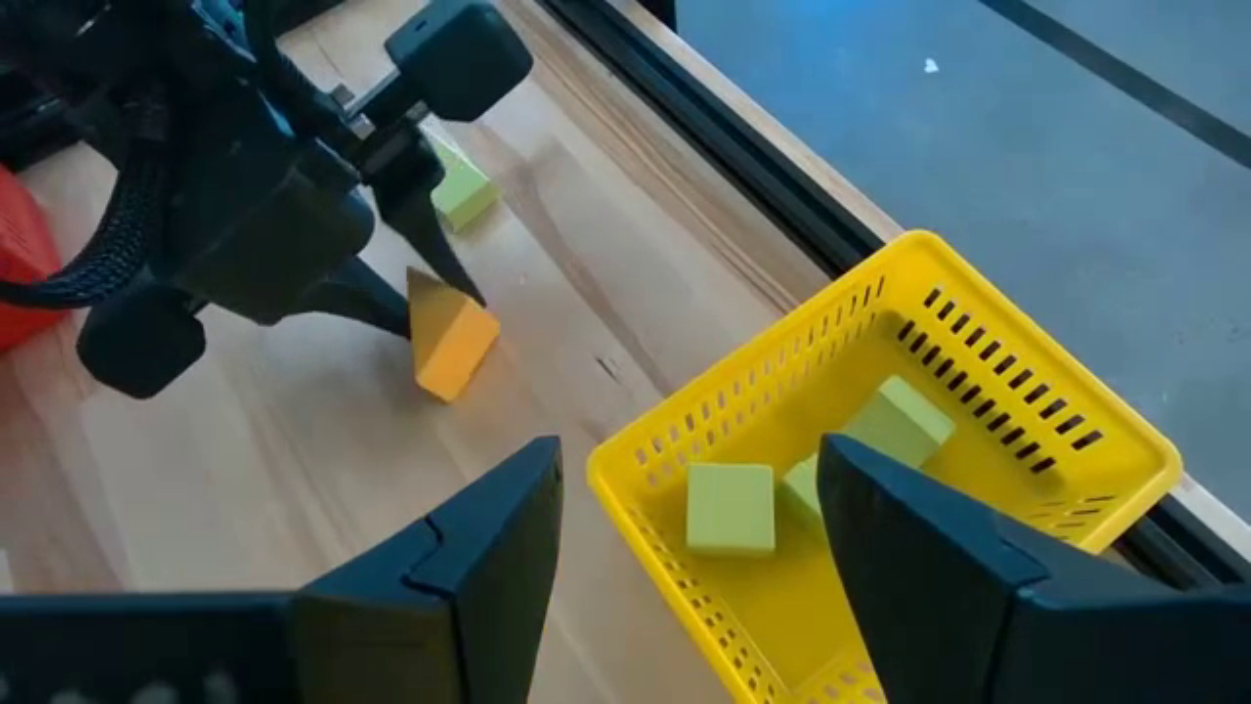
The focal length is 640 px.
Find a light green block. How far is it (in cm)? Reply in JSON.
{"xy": [728, 487], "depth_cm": 22.7}
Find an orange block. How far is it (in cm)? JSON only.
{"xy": [454, 323], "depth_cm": 27.7}
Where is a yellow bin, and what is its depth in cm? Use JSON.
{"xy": [1052, 452], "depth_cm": 22.9}
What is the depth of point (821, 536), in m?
0.239
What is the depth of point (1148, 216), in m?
1.275
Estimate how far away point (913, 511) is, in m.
0.077
